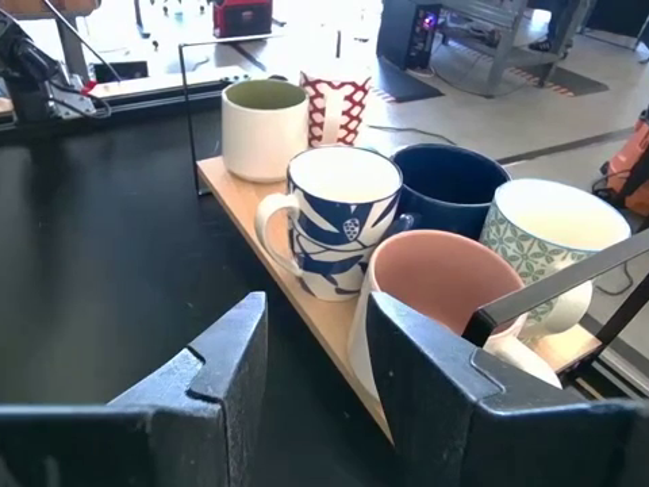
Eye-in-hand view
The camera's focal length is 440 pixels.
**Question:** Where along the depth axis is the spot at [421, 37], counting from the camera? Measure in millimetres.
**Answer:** Around 3128 millimetres.

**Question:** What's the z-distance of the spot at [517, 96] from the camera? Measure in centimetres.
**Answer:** 317.9 centimetres from the camera.

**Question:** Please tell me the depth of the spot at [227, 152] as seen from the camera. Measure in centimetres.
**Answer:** The depth is 48.3 centimetres.

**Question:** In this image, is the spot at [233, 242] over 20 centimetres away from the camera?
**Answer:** yes

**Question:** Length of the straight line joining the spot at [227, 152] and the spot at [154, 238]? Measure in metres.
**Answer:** Straight line: 0.126 metres.

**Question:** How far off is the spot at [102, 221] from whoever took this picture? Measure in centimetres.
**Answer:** 48.8 centimetres or so.

